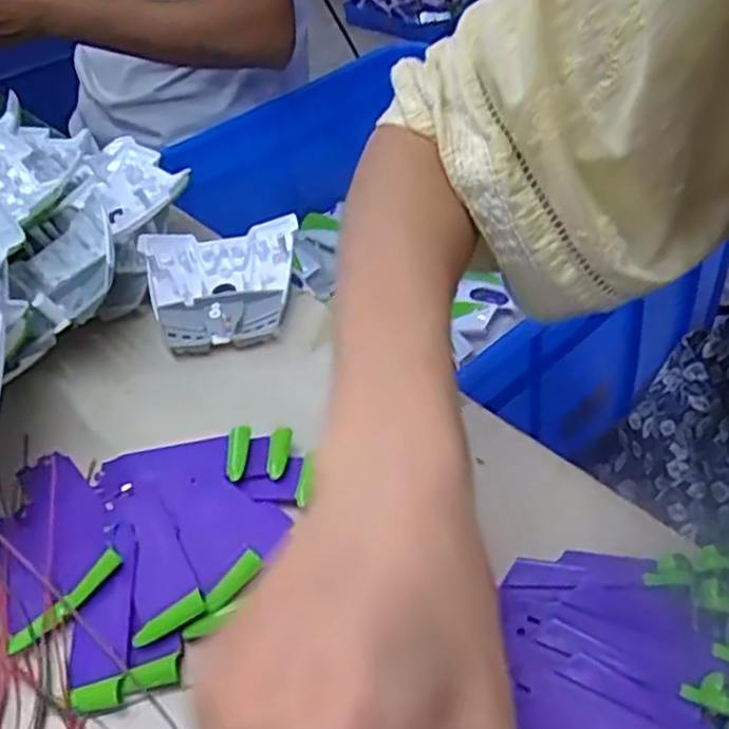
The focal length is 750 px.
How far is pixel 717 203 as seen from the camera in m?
0.311

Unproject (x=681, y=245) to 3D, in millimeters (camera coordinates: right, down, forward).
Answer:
(133, -50, 316)

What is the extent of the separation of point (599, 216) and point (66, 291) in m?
0.302

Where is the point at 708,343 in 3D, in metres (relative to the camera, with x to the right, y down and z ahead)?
(0.211, -0.013, 0.464)

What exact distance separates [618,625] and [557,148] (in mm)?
185

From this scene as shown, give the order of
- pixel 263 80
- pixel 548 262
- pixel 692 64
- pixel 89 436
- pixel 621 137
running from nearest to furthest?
pixel 692 64 < pixel 621 137 < pixel 548 262 < pixel 89 436 < pixel 263 80

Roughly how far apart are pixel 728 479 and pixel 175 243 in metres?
0.376

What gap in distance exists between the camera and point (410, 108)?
34.3 cm

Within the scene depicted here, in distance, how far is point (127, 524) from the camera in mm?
340

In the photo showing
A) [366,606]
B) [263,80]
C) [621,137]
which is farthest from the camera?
[263,80]

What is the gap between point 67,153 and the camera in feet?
1.800

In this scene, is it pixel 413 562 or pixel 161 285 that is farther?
pixel 161 285

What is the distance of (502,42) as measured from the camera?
0.306 metres

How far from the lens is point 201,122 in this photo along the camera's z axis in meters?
0.886

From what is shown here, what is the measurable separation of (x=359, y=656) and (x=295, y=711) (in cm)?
1.9

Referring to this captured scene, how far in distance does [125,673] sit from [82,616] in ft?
0.107

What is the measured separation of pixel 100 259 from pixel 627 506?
0.316 m

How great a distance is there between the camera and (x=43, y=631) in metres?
0.314

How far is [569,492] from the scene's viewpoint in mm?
347

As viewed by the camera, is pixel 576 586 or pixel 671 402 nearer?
pixel 576 586

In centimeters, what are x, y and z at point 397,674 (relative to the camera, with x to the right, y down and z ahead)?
(0.8, 7.3, 17.8)

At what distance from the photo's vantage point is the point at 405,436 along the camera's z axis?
229mm

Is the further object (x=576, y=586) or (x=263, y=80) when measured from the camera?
(x=263, y=80)
